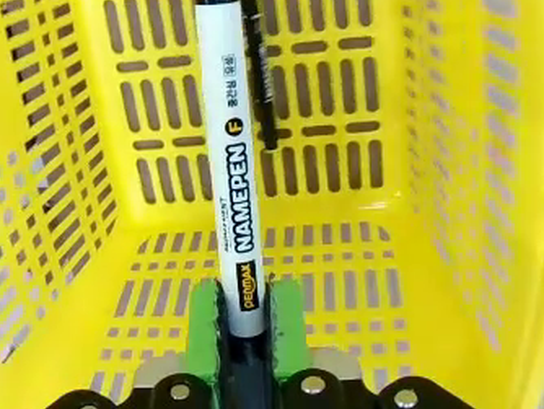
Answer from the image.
Of the spot at [152, 119] and the white-and-black marker at [233, 184], the one sitting further away is the spot at [152, 119].
The spot at [183, 403] lies at roughly 4.0 inches from the camera.
distance from the spot at [274, 235] to the white-and-black marker at [233, 184] is roughly 9.9 inches
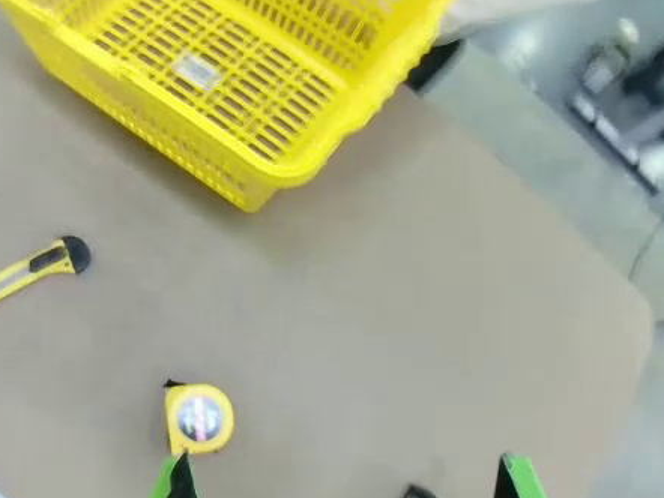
Of the spot at [439, 327] and the tape measure at [199, 420], the one sitting further away is the spot at [439, 327].
The spot at [169, 8] lies at roughly 21.7 inches from the camera.
distance from the tape measure at [199, 420] to the spot at [439, 327] is roughly 9.9 inches
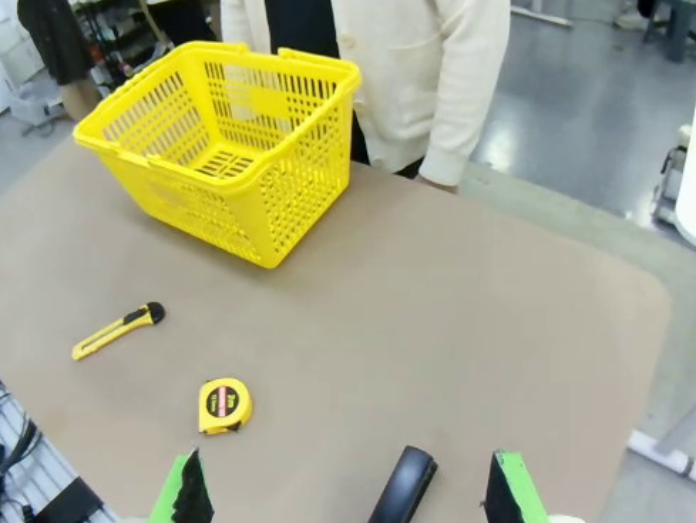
Of the spot at [312, 170] and the tape measure at [224, 404], the one sitting further away is the spot at [312, 170].
The stapler at [397, 503] lies at roughly 16.5 inches from the camera.
distance from the tape measure at [224, 404] to the stapler at [397, 503] is roughly 8.8 inches
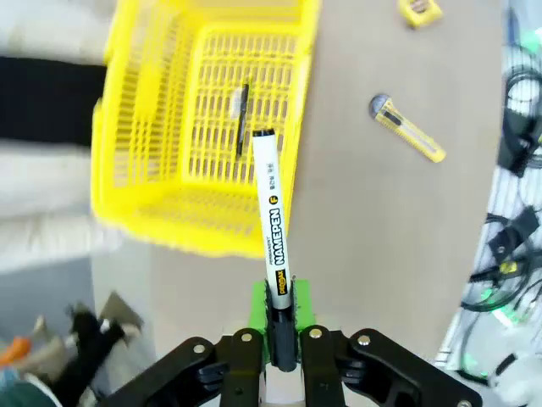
Of the slim black pen at [243, 119] and the basket at [145, 127], the one sitting further away is the slim black pen.
The spot at [338, 12] lies at roughly 16.8 inches from the camera.
distance from the marker at [273, 220] to the basket at [145, 127] is roughly 14.3 inches
